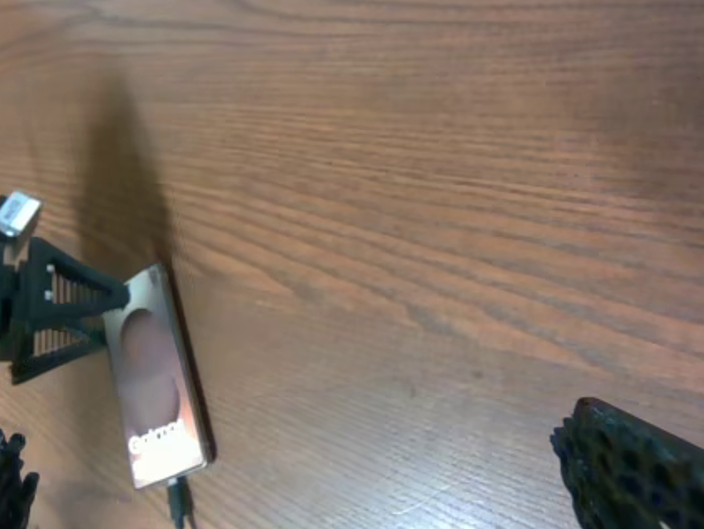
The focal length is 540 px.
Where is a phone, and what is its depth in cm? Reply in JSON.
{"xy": [165, 431], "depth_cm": 39.6}
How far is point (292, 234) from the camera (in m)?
0.38
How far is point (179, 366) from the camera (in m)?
0.40
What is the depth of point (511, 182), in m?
0.30
